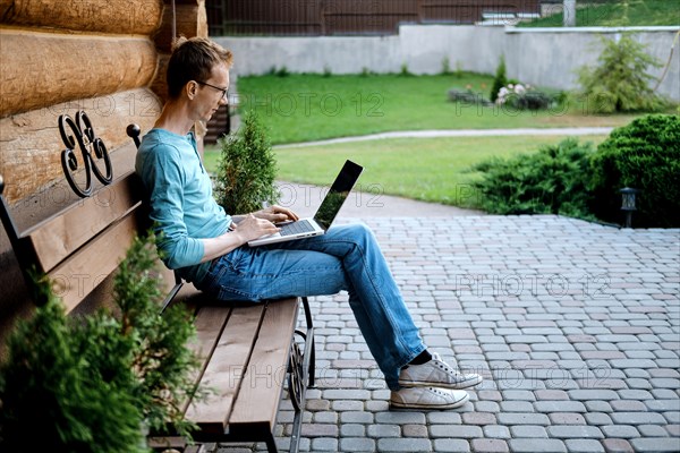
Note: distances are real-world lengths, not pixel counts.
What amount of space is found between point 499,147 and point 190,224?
9605 mm

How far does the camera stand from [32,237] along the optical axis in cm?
235

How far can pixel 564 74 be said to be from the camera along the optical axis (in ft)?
61.5

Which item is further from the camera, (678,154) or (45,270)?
(678,154)

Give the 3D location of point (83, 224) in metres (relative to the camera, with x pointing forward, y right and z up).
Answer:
(2.79, -0.84, 0.01)

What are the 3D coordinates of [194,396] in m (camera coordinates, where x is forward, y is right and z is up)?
(2.34, -0.40, -0.47)

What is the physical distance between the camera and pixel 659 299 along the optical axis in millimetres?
5449

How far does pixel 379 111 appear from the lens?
17.2 metres

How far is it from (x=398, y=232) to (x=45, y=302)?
5.34 metres

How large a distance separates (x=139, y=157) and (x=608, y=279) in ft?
12.2

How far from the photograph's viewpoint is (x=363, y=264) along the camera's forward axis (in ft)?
11.8

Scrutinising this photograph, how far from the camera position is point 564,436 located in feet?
11.9

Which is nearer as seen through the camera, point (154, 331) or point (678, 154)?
point (154, 331)

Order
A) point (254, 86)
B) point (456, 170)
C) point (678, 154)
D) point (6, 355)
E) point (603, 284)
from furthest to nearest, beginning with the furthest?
1. point (254, 86)
2. point (456, 170)
3. point (678, 154)
4. point (603, 284)
5. point (6, 355)

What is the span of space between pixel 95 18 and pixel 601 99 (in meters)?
13.6

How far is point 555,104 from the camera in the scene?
1716cm

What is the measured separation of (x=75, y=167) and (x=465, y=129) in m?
12.1

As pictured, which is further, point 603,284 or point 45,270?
point 603,284

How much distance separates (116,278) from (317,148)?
11122 millimetres

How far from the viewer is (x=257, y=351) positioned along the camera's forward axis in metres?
3.06

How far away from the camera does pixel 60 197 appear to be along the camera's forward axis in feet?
10.9

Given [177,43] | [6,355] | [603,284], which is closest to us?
[6,355]

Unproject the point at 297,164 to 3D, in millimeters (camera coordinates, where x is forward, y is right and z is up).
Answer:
(11398, -566, 823)
